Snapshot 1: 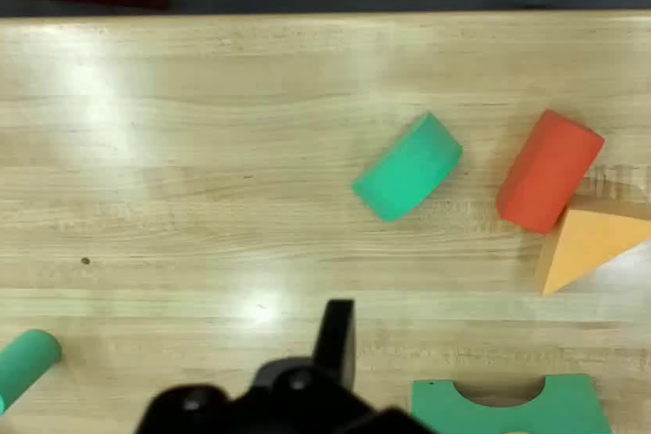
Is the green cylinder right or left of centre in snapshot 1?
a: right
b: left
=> b
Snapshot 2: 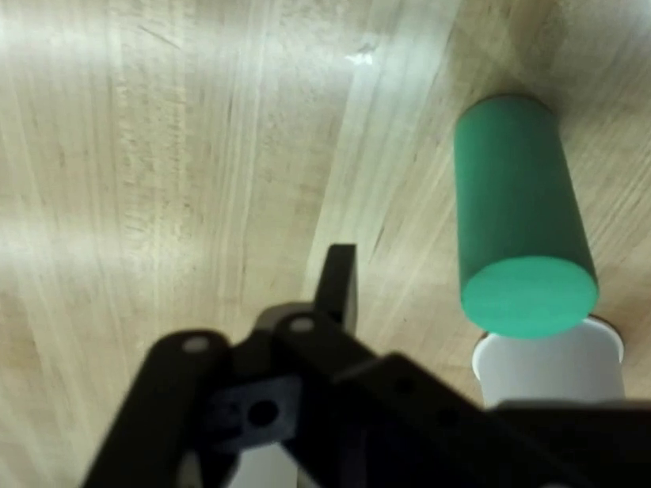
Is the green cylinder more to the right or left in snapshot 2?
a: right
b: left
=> a
